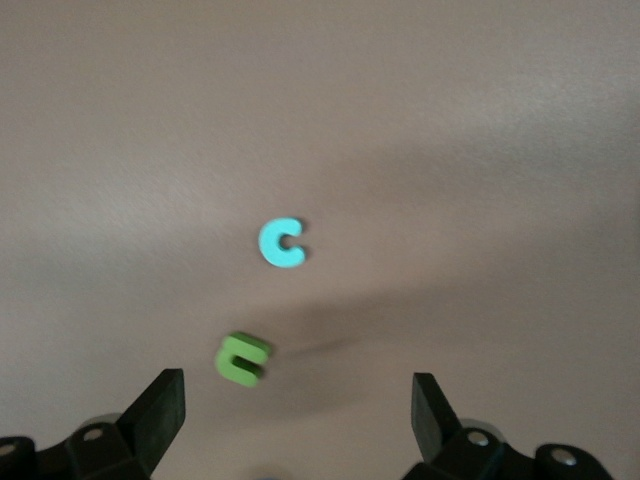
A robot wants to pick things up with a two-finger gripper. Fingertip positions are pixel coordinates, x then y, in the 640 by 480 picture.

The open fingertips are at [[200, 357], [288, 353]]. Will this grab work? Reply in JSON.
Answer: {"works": true}

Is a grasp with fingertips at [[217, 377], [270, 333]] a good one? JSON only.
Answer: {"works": true}

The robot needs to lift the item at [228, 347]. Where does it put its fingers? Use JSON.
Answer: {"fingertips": [[204, 340], [281, 373]]}

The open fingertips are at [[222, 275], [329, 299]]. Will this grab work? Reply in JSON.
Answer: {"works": false, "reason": "misses"}

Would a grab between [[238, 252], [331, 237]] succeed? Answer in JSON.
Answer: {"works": true}

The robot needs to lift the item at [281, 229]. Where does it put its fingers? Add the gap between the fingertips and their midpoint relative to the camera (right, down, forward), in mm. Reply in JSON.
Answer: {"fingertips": [[243, 247], [324, 235]], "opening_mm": 43, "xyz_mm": [-20, -1, 202]}

